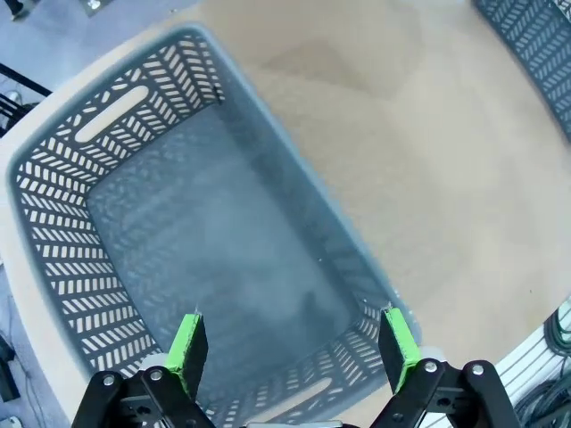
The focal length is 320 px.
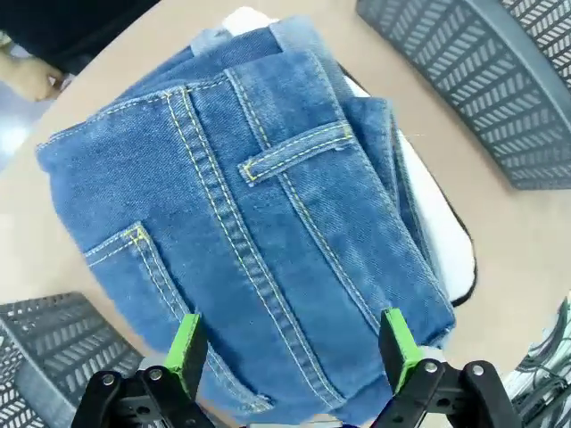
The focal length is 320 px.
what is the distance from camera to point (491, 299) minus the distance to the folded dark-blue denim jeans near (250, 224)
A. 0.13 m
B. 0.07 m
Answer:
A
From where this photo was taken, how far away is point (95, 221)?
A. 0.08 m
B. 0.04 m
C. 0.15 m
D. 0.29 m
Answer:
C
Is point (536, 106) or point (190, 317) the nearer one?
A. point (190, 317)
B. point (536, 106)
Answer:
A
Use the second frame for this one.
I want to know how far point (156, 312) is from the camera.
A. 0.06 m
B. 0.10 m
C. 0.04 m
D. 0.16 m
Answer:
D
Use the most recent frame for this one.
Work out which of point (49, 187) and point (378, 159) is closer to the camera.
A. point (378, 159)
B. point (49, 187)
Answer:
A
